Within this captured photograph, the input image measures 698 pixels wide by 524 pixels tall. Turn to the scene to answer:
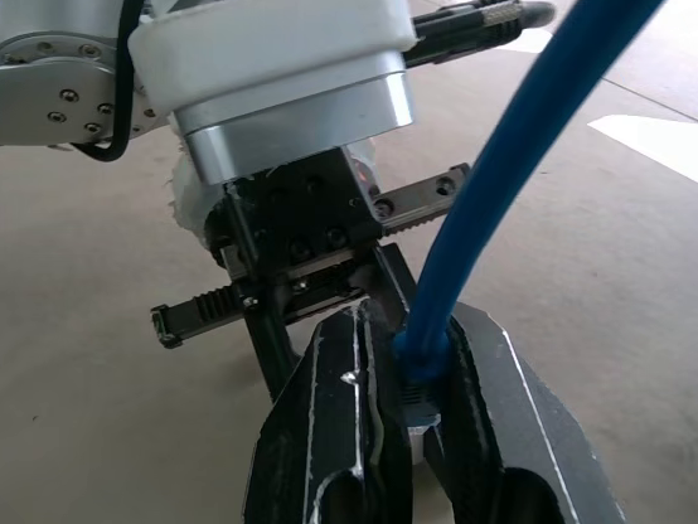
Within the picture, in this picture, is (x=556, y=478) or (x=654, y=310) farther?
(x=654, y=310)

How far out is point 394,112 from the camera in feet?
0.33

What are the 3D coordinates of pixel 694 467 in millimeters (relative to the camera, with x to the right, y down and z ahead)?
(91, 54, 129)

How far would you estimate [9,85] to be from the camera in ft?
0.52

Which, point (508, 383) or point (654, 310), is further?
point (654, 310)

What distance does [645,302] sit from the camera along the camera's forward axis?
0.17 metres

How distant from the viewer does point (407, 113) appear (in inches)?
3.95

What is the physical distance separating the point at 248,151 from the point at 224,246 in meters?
0.05

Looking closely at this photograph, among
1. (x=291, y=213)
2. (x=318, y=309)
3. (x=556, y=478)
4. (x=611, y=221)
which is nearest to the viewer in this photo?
(x=556, y=478)

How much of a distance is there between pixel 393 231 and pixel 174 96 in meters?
0.07

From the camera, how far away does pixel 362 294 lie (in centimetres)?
15.4

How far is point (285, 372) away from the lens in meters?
0.14

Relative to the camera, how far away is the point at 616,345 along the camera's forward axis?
158mm

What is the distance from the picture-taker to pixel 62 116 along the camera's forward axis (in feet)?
0.57

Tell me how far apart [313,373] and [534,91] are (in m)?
0.04

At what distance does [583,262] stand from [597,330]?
0.03 m

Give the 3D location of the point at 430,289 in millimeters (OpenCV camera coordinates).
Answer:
(11, 4, 68)

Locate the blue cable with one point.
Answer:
[519, 178]
